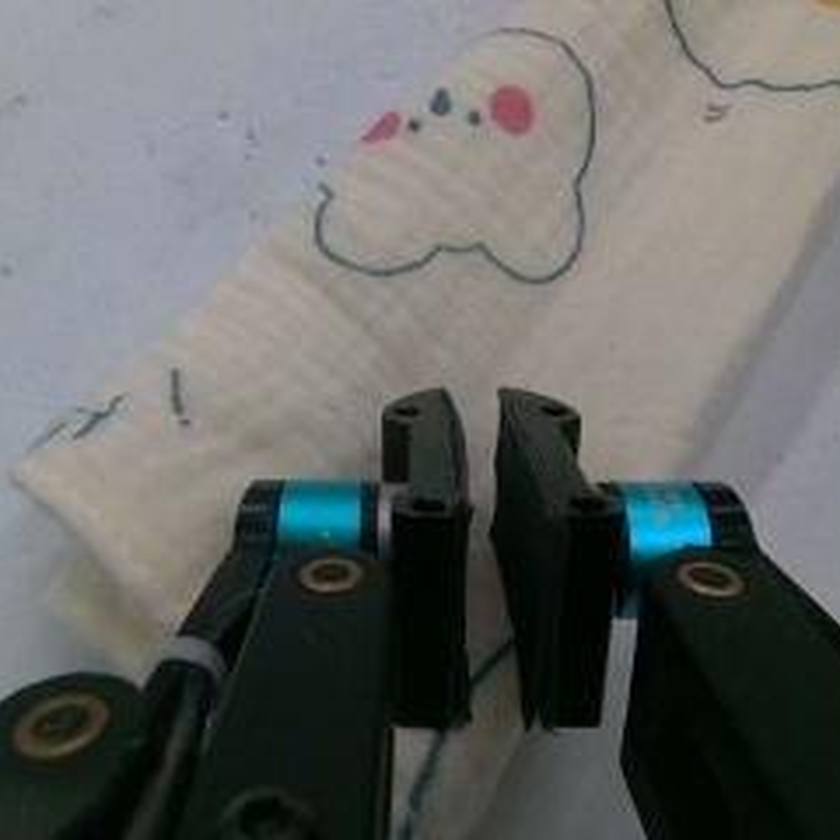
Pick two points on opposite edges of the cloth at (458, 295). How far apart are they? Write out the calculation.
True size ≈ 7.1 cm
Opposite edges: (302, 203), (702, 440)
Apparent size = √((702 - 302)² + (440 - 203)²) = 465 px
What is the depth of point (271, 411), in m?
0.10
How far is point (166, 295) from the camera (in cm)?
14.0
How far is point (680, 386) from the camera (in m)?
0.12
